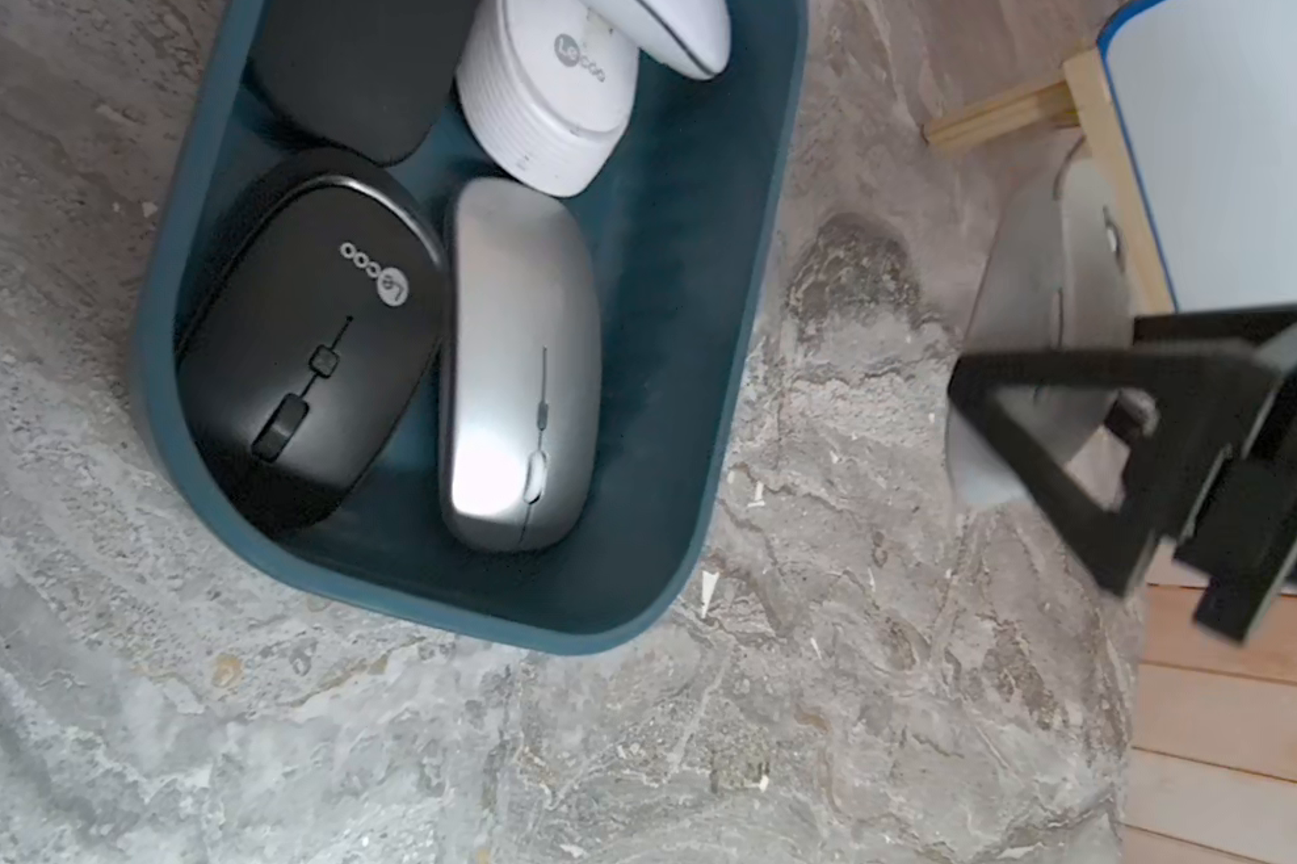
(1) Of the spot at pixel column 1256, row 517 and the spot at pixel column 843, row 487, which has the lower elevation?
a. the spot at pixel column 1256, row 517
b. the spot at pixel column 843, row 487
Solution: b
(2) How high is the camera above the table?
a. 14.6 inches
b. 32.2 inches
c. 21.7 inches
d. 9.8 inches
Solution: d
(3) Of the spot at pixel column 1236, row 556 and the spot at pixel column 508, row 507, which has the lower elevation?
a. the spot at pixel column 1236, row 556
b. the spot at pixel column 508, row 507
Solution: b
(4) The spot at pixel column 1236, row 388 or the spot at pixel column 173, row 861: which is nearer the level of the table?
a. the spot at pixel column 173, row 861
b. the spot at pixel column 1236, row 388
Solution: a
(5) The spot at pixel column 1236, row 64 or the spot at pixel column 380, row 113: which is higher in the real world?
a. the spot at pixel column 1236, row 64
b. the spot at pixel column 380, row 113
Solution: a
